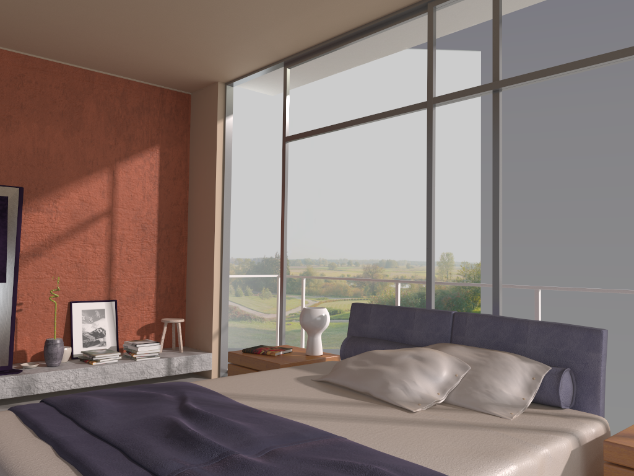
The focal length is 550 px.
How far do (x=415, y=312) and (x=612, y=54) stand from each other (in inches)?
72.3

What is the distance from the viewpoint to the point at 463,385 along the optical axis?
2.64m

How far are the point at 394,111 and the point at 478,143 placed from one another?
20.3m

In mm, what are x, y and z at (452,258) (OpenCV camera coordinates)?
(5710, 871, 23069)

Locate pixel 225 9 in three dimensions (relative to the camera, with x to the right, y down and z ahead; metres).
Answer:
(-0.70, -1.75, 4.20)

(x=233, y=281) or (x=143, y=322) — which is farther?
(x=233, y=281)

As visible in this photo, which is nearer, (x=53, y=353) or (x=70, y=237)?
(x=53, y=353)

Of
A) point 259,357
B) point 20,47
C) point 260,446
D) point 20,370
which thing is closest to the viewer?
point 260,446

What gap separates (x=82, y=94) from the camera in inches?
216

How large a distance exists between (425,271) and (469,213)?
3098 mm

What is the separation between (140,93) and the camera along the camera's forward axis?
591 cm

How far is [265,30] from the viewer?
4.58 metres

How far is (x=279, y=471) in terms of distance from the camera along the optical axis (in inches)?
65.5

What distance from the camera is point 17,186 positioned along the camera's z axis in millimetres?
5080

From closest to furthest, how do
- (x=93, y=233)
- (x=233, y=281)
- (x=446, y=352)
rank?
(x=446, y=352) → (x=93, y=233) → (x=233, y=281)

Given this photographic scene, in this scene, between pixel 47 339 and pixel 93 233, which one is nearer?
pixel 47 339

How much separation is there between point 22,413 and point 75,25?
134 inches

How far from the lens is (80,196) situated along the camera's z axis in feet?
17.9

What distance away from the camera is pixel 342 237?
2288 cm

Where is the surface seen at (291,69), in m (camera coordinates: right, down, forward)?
(-0.25, -1.69, 5.50)

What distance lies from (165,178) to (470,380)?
441 cm

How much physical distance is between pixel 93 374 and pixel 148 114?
276 cm

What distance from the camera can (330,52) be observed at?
4845 millimetres
